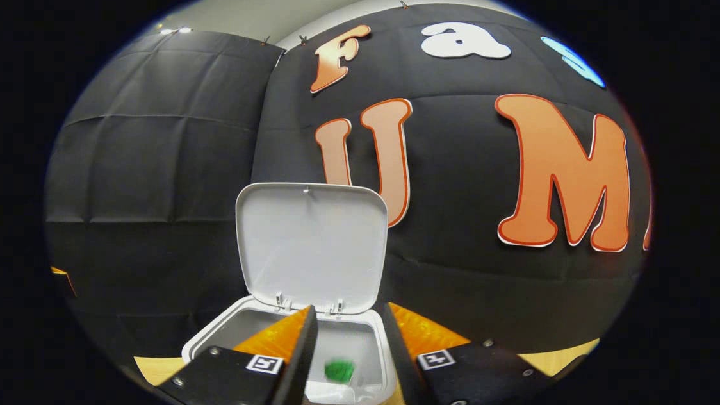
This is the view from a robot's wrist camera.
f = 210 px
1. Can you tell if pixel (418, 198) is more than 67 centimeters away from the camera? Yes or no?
no
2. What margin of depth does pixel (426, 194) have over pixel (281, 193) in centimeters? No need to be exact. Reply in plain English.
About 17 centimeters.
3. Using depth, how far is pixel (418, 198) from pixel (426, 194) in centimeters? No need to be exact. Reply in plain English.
Looks like 2 centimeters.
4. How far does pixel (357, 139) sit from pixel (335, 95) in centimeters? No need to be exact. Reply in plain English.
Looks like 21 centimeters.
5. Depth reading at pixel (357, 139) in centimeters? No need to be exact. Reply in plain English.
48 centimeters or so.
